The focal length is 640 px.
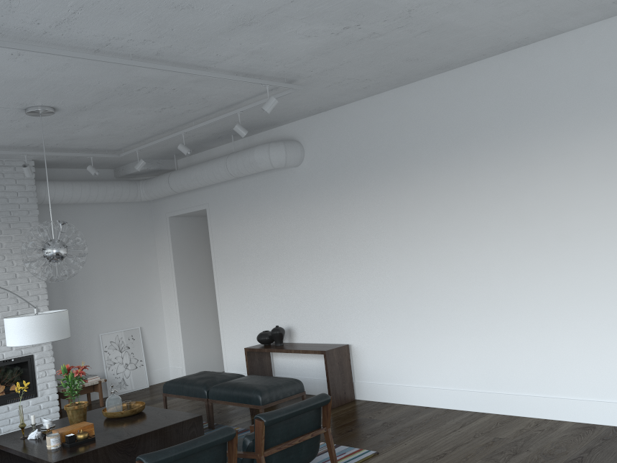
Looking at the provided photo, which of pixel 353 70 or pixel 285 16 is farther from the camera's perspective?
pixel 353 70

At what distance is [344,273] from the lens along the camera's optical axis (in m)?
7.09

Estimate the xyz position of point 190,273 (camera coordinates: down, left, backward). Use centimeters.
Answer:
(64, 178, -963)

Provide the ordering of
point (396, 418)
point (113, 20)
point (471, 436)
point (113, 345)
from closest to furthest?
point (113, 20)
point (471, 436)
point (396, 418)
point (113, 345)

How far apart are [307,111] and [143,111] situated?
71.4 inches

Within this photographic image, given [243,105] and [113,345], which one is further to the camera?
[113,345]

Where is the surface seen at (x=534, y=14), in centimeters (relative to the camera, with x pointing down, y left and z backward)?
(-160, -166, -470)

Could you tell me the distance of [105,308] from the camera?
9010 mm

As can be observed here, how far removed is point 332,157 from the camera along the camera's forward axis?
7.11m

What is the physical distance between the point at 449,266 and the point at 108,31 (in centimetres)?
372

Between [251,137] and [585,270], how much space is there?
4.36 metres

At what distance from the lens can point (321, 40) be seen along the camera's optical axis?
4.73 metres

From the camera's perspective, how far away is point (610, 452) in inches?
180

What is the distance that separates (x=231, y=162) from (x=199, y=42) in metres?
3.23

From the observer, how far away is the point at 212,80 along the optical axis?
5.41 meters

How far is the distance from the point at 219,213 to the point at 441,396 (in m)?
3.89

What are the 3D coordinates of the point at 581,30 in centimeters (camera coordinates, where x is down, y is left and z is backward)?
(-162, -220, -516)

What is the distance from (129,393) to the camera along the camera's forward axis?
8939mm

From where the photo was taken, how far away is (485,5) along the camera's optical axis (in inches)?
173

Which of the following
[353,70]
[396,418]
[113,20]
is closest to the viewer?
[113,20]

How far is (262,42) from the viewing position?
4627mm

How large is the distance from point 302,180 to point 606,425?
4.01 m

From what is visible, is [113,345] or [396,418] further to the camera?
[113,345]
